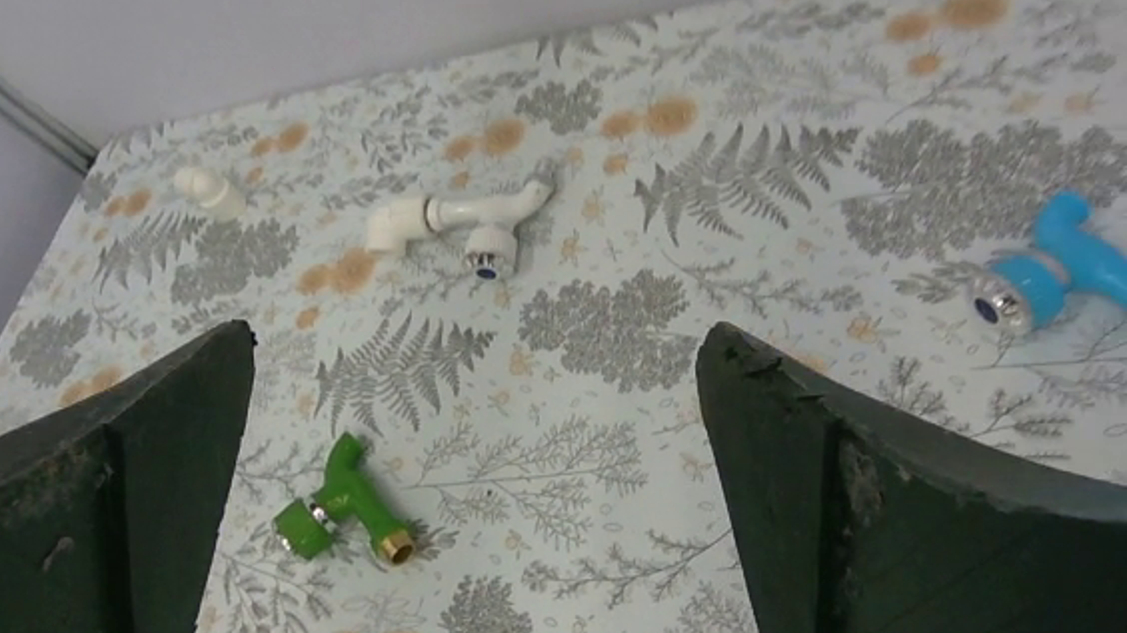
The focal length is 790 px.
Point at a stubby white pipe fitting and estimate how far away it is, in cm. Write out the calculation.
Pixel: (210, 188)
Edges: (181, 170), (241, 213)
Apparent size = √((241 − 181)² + (213 − 170)²) = 74 px
Actual size ≈ 7.0 cm
Depth = focal length × actual size ÷ apparent size = 790 × 7.0 ÷ 74 = 74.7 cm
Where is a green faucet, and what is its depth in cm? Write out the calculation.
Pixel: (348, 496)
Edges: (284, 546), (377, 495)
Apparent size = √((377 − 284)² + (546 − 495)²) = 106 px
Actual size ≈ 6.7 cm
Depth = focal length × actual size ÷ apparent size = 790 × 6.7 ÷ 106 = 49.9 cm
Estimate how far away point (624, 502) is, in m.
0.460
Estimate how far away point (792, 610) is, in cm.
10.7
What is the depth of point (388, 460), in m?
0.549
